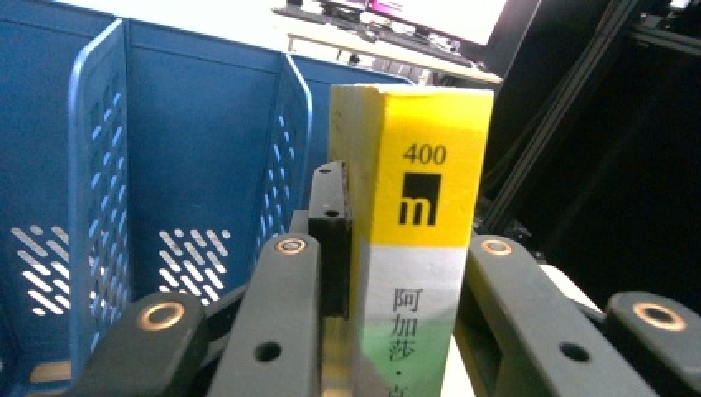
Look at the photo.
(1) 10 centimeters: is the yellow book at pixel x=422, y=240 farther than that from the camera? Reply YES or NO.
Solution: NO
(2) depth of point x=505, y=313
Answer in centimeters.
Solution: 6.0 centimeters
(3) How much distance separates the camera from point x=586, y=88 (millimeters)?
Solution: 1285 millimeters
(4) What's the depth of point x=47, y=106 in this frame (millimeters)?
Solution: 191 millimeters
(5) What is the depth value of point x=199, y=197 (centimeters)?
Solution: 24.4 centimeters
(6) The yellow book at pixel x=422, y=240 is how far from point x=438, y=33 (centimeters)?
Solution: 195.0 centimeters
